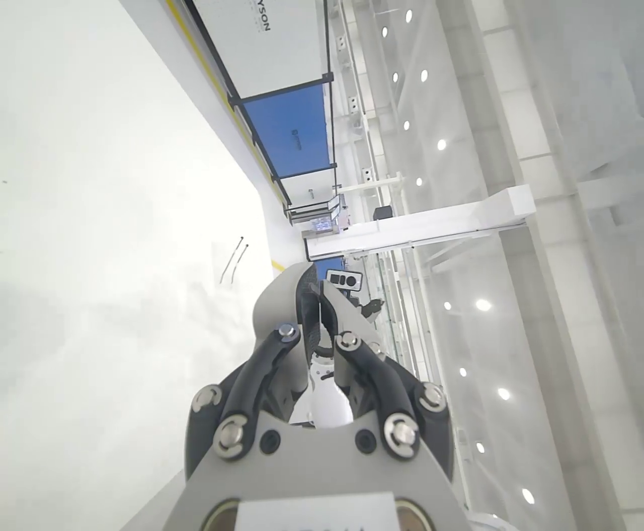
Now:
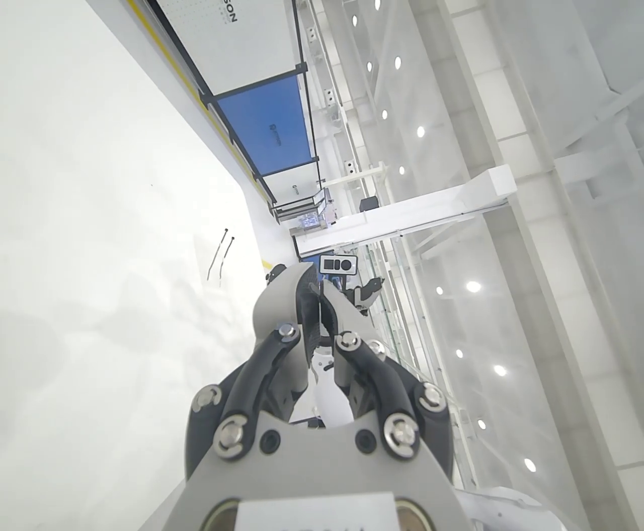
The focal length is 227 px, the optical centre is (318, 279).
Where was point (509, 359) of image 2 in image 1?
[515, 384]
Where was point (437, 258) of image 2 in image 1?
[448, 273]
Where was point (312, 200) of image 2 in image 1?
[326, 205]
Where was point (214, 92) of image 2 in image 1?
[241, 95]
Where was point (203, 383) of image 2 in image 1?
[204, 384]
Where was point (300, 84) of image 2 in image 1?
[325, 90]
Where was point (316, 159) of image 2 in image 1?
[334, 165]
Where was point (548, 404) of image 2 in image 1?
[551, 433]
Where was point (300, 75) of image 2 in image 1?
[325, 84]
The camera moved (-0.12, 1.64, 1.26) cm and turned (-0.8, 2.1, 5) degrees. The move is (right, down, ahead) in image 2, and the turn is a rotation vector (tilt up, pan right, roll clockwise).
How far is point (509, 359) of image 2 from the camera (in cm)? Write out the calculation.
Match in image 1: (515, 384)
Lens distortion: small
With the camera's turn undone = (515, 384) rotated by (0.8, -2.1, -5) degrees = (508, 361)
Parallax in y = 361 - 359 = 2 px, too small to triangulate
Estimated depth ≈ 311.6 cm
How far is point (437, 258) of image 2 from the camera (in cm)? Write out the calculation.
Match in image 1: (448, 273)
Lens distortion: small
With the camera's turn undone = (448, 273) rotated by (0.8, -2.1, -5) degrees = (436, 259)
Parallax in x = 436 - 437 = -1 px, too small to triangulate
Estimated depth ≈ 424.9 cm
